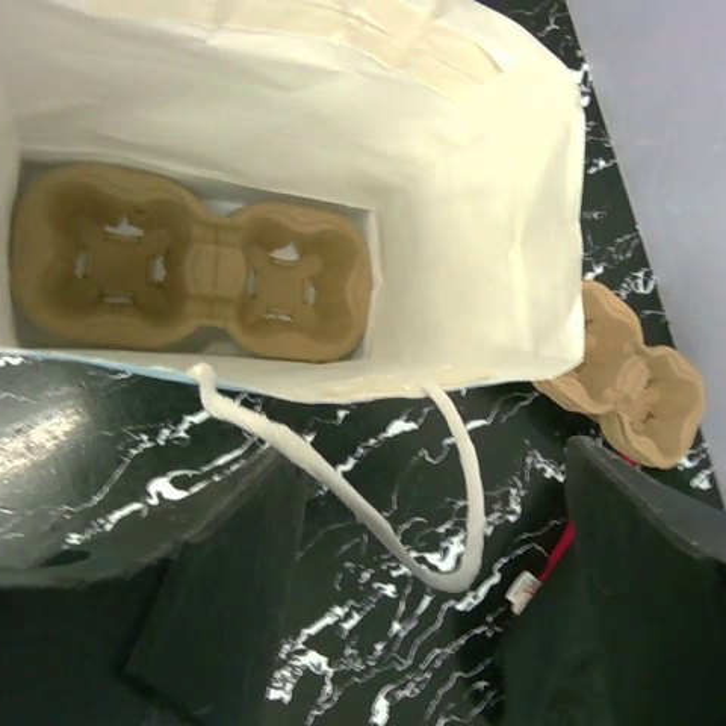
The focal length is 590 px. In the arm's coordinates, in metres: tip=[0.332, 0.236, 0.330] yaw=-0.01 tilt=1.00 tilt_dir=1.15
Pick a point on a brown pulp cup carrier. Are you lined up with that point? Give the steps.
Brown pulp cup carrier: at (124, 263)
Spot straight below the gripper: (206, 402)
Error right in the picture ≈ -0.053 m
Error up in the picture ≈ 0.093 m
Picture right, in the arm's axes = (cos(yaw), sin(yaw)) = (cos(-0.01), sin(-0.01)) = (1.000, -0.010)
Picture up, in the arm's axes = (-sin(yaw), cos(yaw)) = (0.010, 1.000)
Move = error right × picture right + error up × picture up = -0.053 × (1.000, -0.010) + 0.093 × (0.010, 1.000) = (-0.052, 0.094) m
Target = tip + move = (0.332, 0.236) + (-0.052, 0.094) = (0.280, 0.330) m
Length of the move = √((-0.052)² + 0.094²) = 0.107 m
Lined up (within 0.02 m)? 0.107 ≥ 0.02, so no
